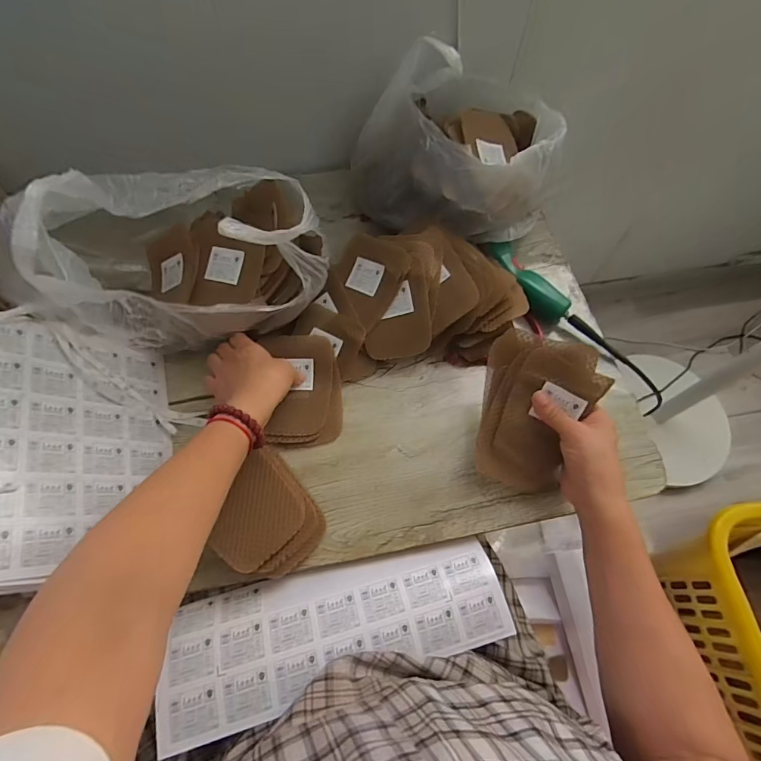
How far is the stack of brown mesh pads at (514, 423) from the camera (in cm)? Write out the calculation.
Edges: (559, 341), (522, 493)
Physical size ≈ 16.8 cm
Size in the image = √((559 - 522)² + (493 - 341)²) = 156 px
Focal length ≈ 430 px
Depth = focal length × physical size / size in the image = 430 × 16.8 / 156 = 46.3 cm
